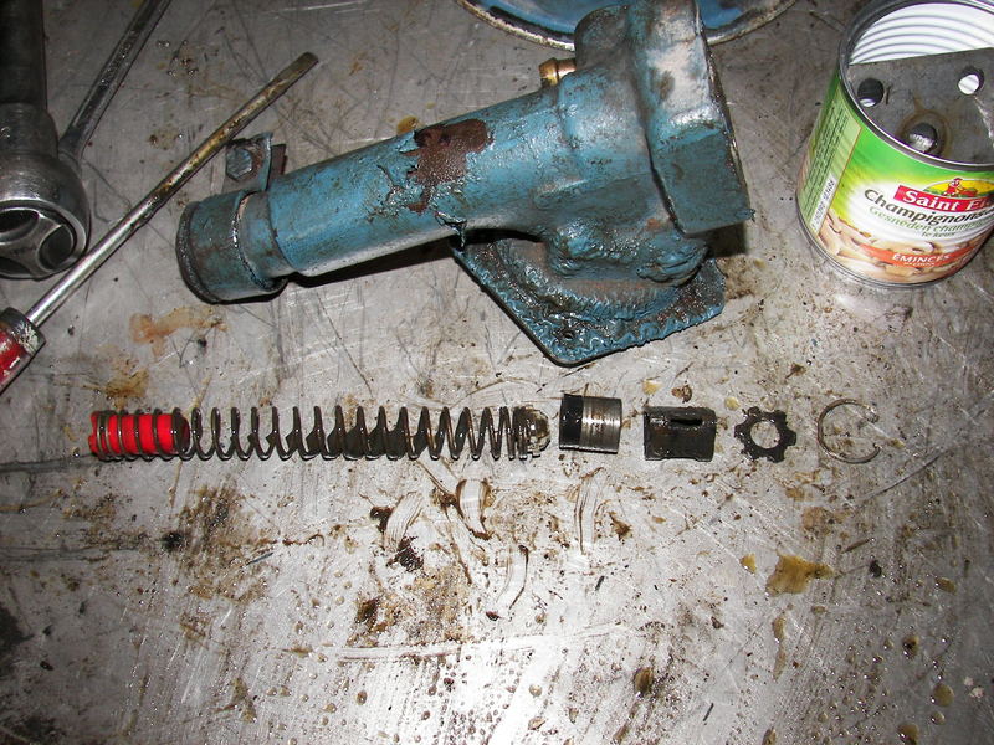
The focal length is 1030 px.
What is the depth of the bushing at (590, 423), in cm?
49.2
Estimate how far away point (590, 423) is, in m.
0.479
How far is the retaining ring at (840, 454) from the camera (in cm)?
49.4
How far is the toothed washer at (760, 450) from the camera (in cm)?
49.6
